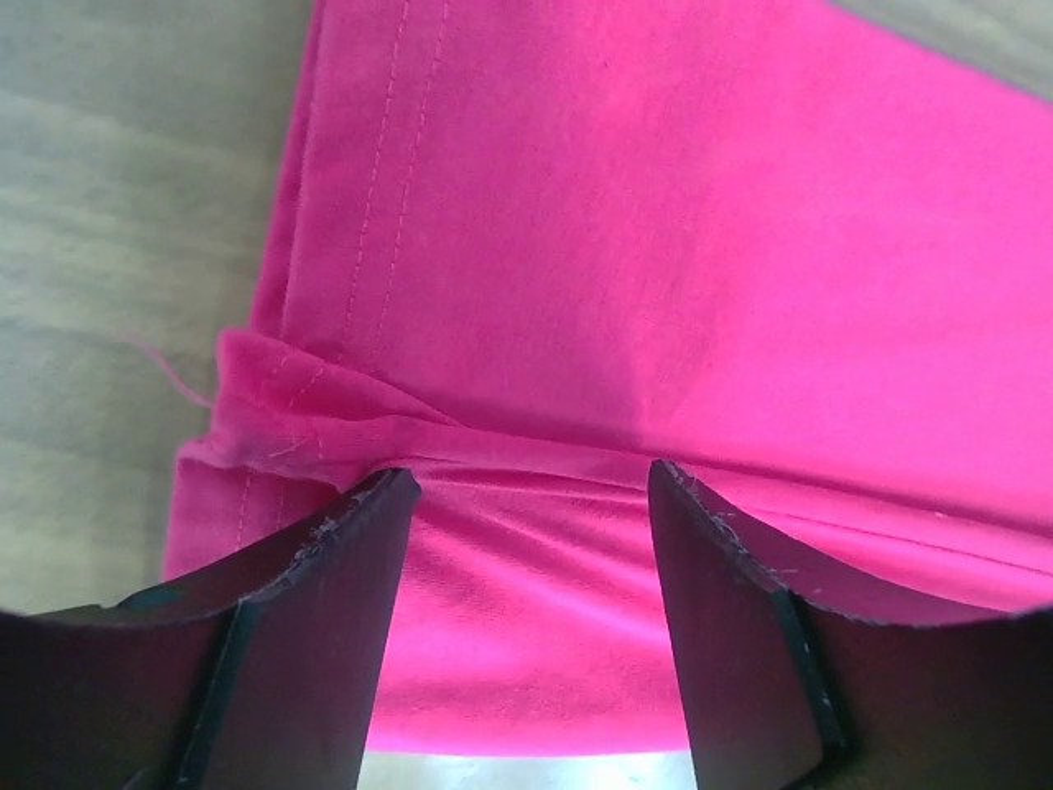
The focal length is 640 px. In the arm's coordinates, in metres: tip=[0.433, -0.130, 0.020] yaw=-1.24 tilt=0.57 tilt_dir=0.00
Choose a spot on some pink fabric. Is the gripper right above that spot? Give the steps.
Pink fabric: at (589, 239)
Spot straight below the gripper: (520, 461)
Error right in the image ≈ 0.018 m
Error up in the image ≈ 0.050 m
Image right, in the arm's axes = (cos(yaw), sin(yaw)) = (cos(-1.24), sin(-1.24)) = (0.325, -0.946)
Image up, in the arm's axes = (-sin(yaw), cos(yaw)) = (0.946, 0.325)
Move = error right * image right + error up * image up = 0.018 * (0.325, -0.946) + 0.050 * (0.946, 0.325) = (0.053, -0.001) m
Target = tip + move = (0.433, -0.130) + (0.053, -0.001) = (0.486, -0.131) m
Length of the move = sqrt(0.053^2 + (-0.001)^2) = 0.053 m
Lined up (within 0.02 m)? 0.053 >= 0.02, so no
